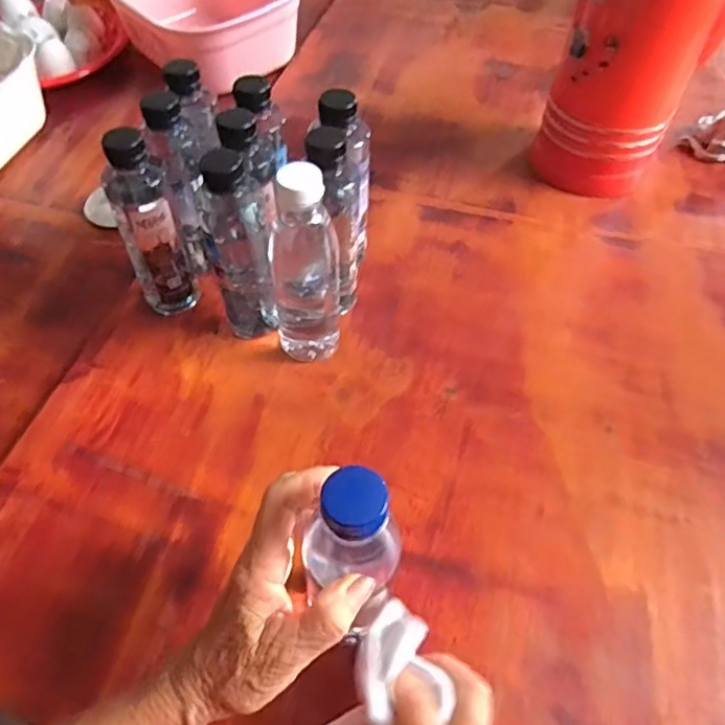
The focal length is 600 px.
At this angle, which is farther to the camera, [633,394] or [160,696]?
[633,394]

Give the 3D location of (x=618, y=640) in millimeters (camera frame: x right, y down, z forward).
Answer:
(172, 188, 410)

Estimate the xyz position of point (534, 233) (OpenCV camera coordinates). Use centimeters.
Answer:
(18.2, -13.6, 65.4)

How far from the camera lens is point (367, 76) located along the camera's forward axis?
847 millimetres

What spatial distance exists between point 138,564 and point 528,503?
0.979ft

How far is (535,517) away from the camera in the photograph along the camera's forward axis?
0.464 metres

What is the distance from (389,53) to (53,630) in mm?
836

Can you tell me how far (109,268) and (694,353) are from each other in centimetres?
58.6

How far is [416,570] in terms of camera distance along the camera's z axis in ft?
1.434

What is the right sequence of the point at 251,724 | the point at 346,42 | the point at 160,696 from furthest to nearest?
the point at 346,42 → the point at 251,724 → the point at 160,696

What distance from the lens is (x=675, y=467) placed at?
494mm

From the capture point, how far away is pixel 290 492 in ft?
0.985

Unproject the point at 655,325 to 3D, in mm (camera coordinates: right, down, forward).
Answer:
(277, -34, 587)

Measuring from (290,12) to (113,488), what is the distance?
685 millimetres

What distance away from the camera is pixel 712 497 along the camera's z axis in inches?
18.85

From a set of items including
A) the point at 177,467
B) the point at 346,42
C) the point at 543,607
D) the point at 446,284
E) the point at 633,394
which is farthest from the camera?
the point at 346,42

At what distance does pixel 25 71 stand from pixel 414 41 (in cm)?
53.9

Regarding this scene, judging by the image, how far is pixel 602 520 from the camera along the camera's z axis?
46.4 cm

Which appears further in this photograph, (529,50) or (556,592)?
(529,50)

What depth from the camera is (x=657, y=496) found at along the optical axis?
1.563 ft

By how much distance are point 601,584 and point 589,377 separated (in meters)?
0.184

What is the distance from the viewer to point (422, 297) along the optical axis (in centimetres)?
59.5

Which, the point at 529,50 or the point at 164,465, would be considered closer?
the point at 164,465
